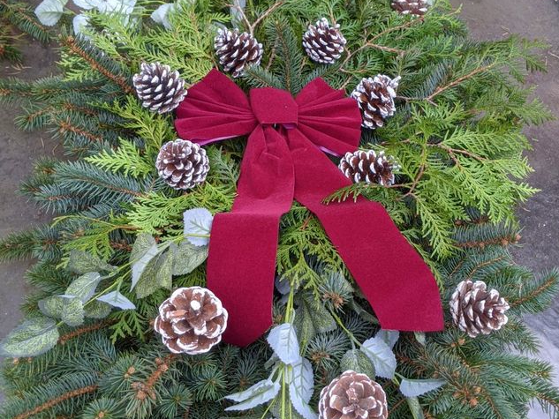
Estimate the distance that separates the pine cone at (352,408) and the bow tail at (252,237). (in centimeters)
19.8 centimeters
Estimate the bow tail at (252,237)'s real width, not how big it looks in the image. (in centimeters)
6.6 centimeters
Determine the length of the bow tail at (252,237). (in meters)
0.218 meters
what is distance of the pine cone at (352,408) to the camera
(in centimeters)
77.5 centimeters
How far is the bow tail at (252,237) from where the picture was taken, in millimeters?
850 millimeters
